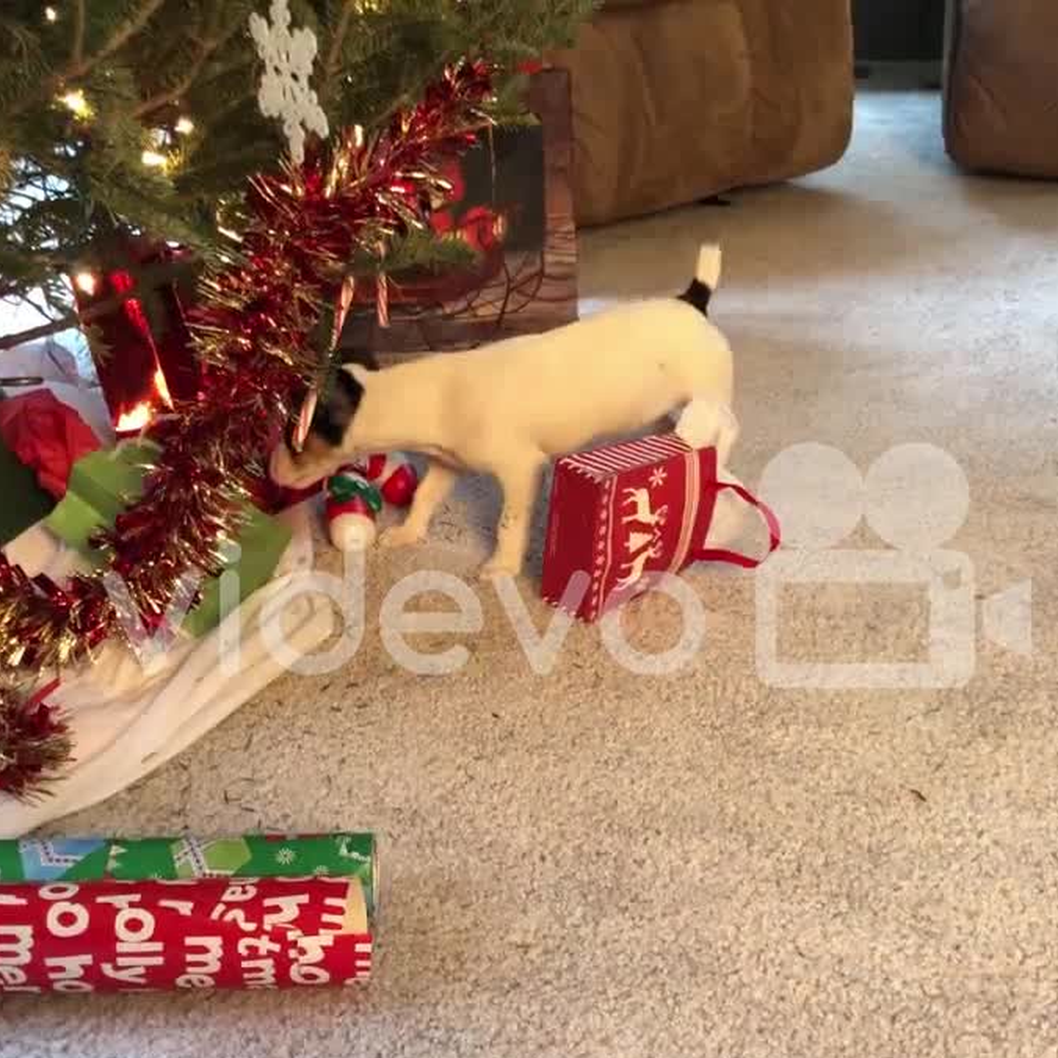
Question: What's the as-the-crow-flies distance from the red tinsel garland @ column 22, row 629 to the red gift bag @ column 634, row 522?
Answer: ~1.4ft

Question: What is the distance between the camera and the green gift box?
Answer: ~4.9ft

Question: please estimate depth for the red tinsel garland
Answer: ~4.5ft

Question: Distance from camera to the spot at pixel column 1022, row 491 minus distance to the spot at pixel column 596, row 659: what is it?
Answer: ~0.7ft

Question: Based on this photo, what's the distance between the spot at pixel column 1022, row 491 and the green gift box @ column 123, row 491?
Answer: ~2.4ft

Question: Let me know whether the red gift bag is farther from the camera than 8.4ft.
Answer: No

